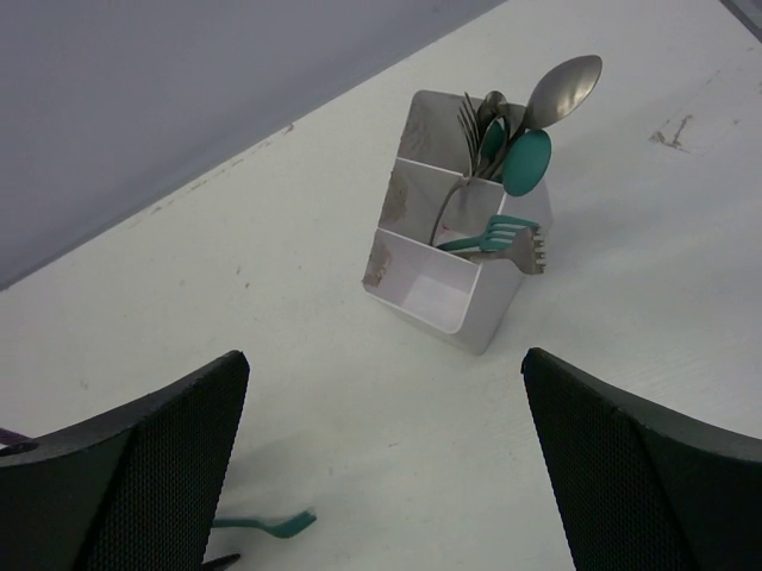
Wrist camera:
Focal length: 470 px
How far is the silver fork seen at column 525, row 252 beyond where the jaws currently end, along the gripper axis?
A) 10.1 cm B) 5.8 cm C) 17.5 cm D) 3.4 cm
A

How far in front of the end effector tip, along its axis, is the teal spoon seen at column 528, row 159?
A) 4.4 cm B) 29.0 cm C) 8.3 cm D) 15.5 cm
D

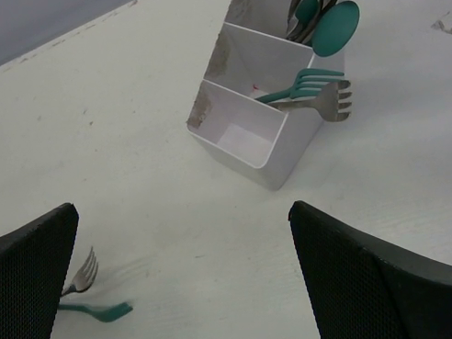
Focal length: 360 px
How far is the silver fork seen at column 328, row 103 beyond where the jaws currently end, along the gripper axis?
A) 10.1 cm B) 18.1 cm
A

How far in front of the end effector tip, along its axis, is the white container seen at column 258, row 140?
A) 11.5 cm B) 7.1 cm C) 18.6 cm D) 4.4 cm
C

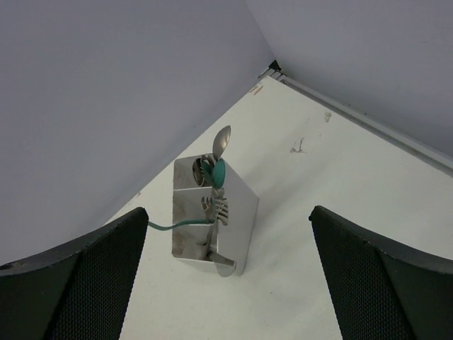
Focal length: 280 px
How far is the silver spoon seen at column 222, row 138 beyond where the jaws currently end, along the gripper axis?
A) 10.1 cm B) 19.8 cm
B

